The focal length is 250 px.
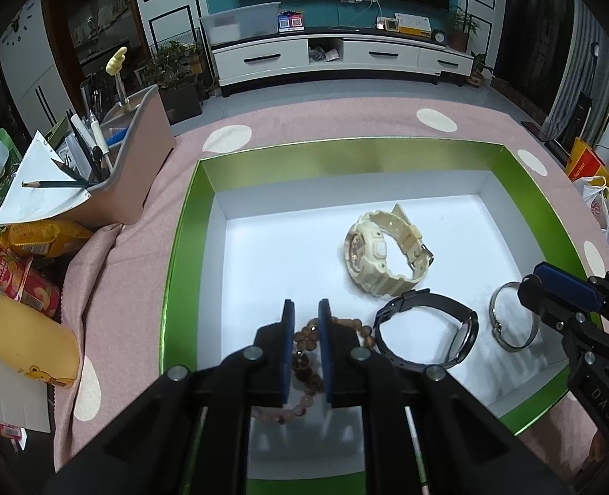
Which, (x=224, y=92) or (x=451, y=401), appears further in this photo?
(x=224, y=92)

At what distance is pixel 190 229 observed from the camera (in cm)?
14.0

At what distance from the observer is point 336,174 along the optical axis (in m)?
0.188

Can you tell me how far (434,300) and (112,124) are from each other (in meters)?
0.407

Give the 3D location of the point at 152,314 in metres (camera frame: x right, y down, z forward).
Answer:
(-0.130, 0.058, 0.175)

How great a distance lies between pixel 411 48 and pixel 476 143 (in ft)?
5.952

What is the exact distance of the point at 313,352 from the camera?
0.148m

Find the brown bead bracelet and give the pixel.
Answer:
(301, 354)

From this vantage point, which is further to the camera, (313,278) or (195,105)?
(195,105)

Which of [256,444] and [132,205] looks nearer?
[256,444]

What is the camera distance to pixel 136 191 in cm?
23.0

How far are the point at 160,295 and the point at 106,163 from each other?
0.545ft

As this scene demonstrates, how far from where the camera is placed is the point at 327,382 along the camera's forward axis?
73mm

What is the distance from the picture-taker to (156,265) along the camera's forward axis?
0.201 m

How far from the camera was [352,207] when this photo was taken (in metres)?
0.218

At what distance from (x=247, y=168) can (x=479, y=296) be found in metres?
0.215

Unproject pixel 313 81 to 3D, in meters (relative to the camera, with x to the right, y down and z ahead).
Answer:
(0.063, -1.169, 1.446)

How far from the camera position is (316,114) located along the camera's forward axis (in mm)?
320
